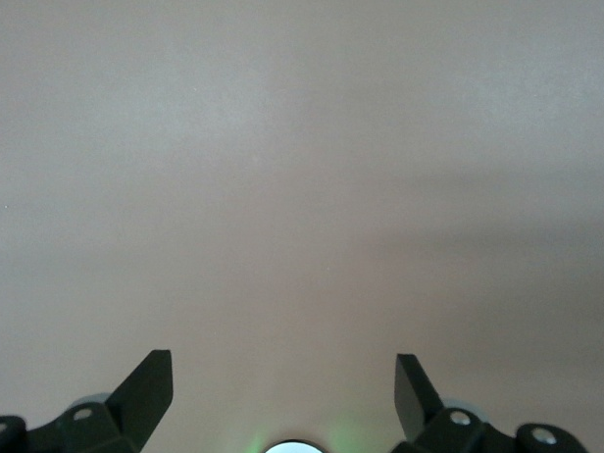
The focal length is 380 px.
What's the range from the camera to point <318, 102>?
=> 56.6 cm or so.
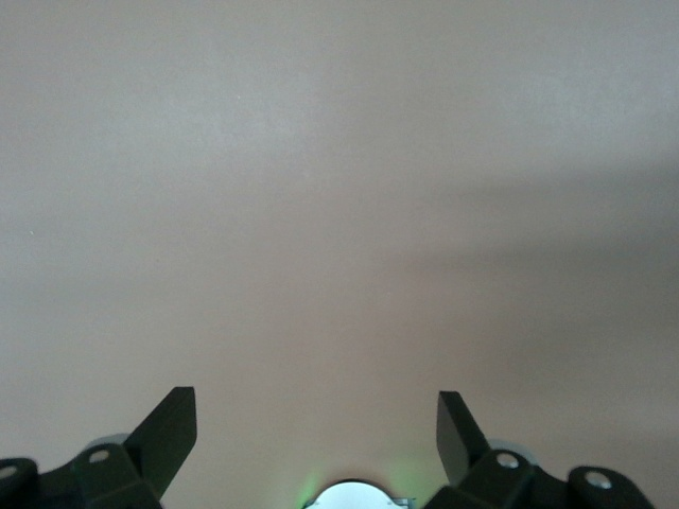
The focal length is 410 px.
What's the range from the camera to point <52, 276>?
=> 63.5 cm or so.
